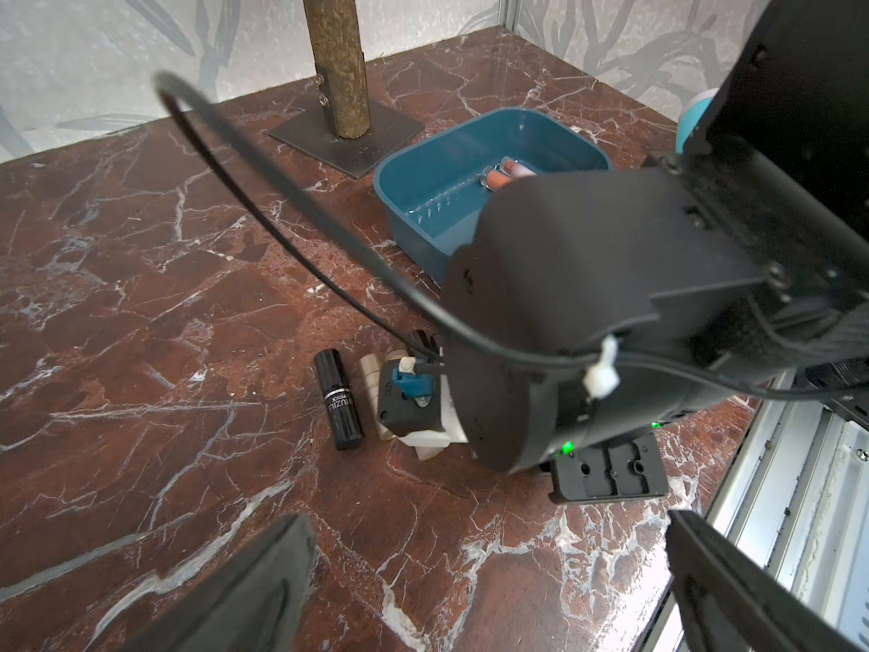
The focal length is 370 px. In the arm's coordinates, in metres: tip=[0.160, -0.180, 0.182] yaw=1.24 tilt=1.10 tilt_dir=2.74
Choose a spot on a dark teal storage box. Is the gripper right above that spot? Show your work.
Dark teal storage box: pixel (432, 193)
Spot straight below the gripper: (453, 576)
Error right in the picture ≈ -0.042 m
Error up in the picture ≈ 0.353 m
Picture right, in the arm's axes = (cos(yaw), sin(yaw)) = (cos(1.24), sin(1.24)) = (0.325, 0.946)
Picture up, in the arm's axes = (-sin(yaw), cos(yaw)) = (-0.946, 0.325)
Move = error right × picture right + error up × picture up = -0.042 × (0.325, 0.946) + 0.353 × (-0.946, 0.325) = (-0.348, 0.075) m
New position = tip + move = (0.160, -0.180) + (-0.348, 0.075) = (-0.188, -0.105) m
Distance to move = √((-0.348)² + 0.075²) = 0.356 m
Lined up (within 0.02 m)? 0.356 ≥ 0.02, so no
